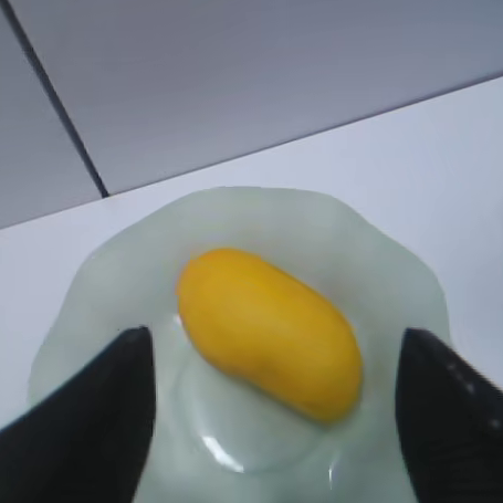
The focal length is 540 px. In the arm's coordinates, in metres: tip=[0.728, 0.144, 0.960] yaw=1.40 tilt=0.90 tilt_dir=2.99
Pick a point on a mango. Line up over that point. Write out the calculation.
Mango: pixel (271, 334)
Going straight down, the gripper lands at: (275, 466)
Error right in the image ≈ -0.001 m
Error up in the image ≈ 0.049 m
Image right, in the arm's axes = (cos(yaw), sin(yaw)) = (cos(1.40), sin(1.40)) = (0.170, 0.985)
Image up, in the arm's axes = (-sin(yaw), cos(yaw)) = (-0.985, 0.170)
Move = error right * image right + error up * image up = -0.001 * (0.170, 0.985) + 0.049 * (-0.985, 0.170) = (-0.048, 0.007) m
Goal = tip + move = (0.728, 0.144) + (-0.048, 0.007) = (0.680, 0.151) m
Length of the move = sqrt((-0.048)^2 + 0.007^2) = 0.049 m
Already lined up (within 0.02 m)? 0.049 >= 0.02, so no
